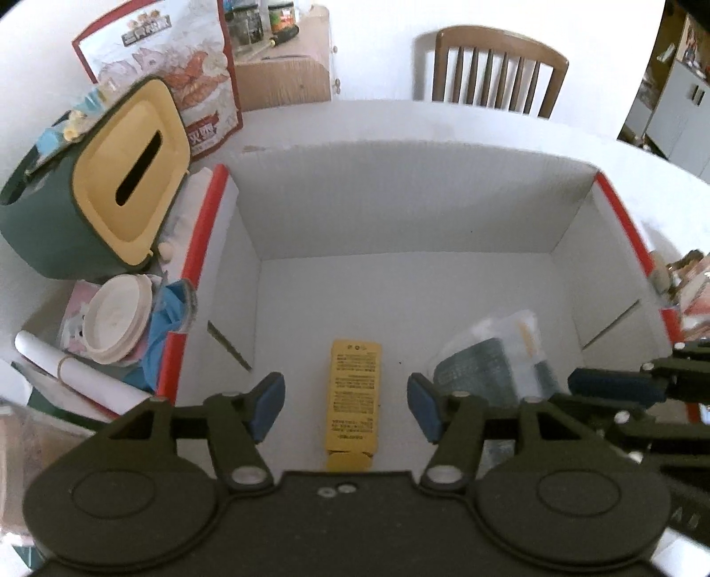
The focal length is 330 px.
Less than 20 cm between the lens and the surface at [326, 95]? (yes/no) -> No
